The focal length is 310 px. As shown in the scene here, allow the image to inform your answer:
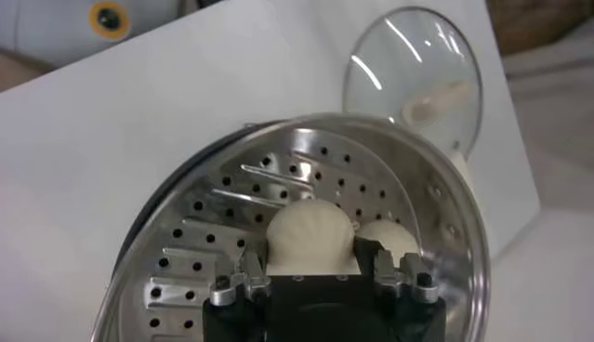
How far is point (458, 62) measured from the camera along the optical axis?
531 millimetres

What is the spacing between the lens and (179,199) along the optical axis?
22.0cm

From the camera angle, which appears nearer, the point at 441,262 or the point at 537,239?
the point at 441,262

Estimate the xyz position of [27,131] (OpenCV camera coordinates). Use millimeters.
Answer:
(-271, -40, 307)

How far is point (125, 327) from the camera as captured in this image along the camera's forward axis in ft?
0.691

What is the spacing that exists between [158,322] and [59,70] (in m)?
0.275

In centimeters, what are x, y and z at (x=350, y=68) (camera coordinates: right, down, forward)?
(7.9, -15.0, 45.1)

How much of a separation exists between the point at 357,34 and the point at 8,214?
0.473 meters

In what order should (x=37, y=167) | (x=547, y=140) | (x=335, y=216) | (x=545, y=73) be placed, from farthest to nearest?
(x=545, y=73) > (x=547, y=140) > (x=37, y=167) > (x=335, y=216)

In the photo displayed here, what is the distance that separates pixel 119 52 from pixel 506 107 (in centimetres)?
64.0

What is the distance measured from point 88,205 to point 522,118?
49.40 inches

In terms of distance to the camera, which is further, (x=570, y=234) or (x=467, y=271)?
(x=570, y=234)

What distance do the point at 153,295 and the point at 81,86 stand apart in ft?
0.790

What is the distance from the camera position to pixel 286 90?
414 millimetres

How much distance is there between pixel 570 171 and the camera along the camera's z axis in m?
0.716

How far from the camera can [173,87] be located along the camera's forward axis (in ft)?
1.178

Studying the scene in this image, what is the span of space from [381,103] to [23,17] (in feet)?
2.632

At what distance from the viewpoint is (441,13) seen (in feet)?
1.678

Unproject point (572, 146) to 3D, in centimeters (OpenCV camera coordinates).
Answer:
(72.5, -6.5, 79.6)

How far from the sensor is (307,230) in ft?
0.728

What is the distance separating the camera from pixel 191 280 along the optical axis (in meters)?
0.232

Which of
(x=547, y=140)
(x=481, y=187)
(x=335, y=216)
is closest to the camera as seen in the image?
(x=335, y=216)

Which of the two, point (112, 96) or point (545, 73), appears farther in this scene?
point (545, 73)
